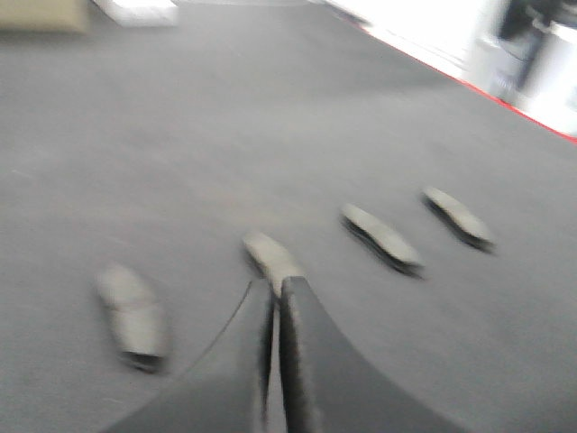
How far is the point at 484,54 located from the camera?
1.012m

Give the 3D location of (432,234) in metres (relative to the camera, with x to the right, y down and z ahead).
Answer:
(0.183, 0.043, 0.527)

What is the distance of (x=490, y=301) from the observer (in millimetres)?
451

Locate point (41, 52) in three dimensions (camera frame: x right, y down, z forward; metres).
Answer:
(-0.437, -0.268, 0.826)

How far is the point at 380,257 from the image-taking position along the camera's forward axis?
0.480 m

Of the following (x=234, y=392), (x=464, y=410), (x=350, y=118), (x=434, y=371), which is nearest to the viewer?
(x=234, y=392)

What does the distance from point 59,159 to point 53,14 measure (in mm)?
526

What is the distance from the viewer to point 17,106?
64.6 cm

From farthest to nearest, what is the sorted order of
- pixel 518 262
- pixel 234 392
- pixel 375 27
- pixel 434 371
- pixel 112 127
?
pixel 375 27, pixel 112 127, pixel 518 262, pixel 434 371, pixel 234 392

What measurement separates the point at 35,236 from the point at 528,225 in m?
0.573

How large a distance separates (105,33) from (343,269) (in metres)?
0.788

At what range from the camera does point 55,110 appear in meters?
0.653

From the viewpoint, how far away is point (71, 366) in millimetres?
333

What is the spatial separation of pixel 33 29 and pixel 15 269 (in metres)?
0.712

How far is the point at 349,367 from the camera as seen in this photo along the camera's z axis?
7.9 centimetres

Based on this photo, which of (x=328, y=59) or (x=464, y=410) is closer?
(x=464, y=410)

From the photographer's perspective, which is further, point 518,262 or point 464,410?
point 518,262

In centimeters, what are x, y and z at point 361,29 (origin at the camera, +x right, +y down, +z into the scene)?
(24.5, -49.5, 130.9)

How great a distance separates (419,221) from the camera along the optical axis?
1.788 ft

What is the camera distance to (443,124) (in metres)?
0.804

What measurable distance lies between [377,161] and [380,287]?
256 mm

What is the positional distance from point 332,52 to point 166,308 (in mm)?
857

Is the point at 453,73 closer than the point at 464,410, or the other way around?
the point at 464,410
